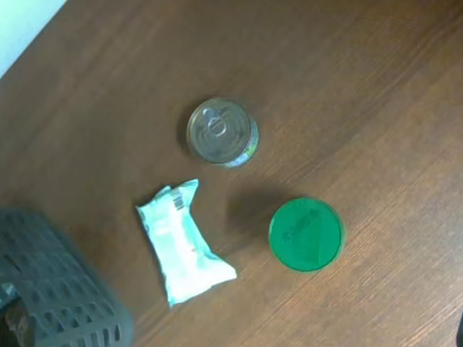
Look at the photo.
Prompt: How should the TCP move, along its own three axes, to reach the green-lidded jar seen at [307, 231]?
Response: Right: 2.0 inches / down: 5.4 inches / forward: 9.6 inches

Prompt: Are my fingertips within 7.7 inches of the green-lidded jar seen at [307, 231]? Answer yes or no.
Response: No

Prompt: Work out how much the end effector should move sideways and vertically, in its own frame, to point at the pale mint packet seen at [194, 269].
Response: Left: 2.3 inches / down: 8.6 inches

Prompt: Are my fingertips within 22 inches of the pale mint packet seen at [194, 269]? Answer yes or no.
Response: Yes

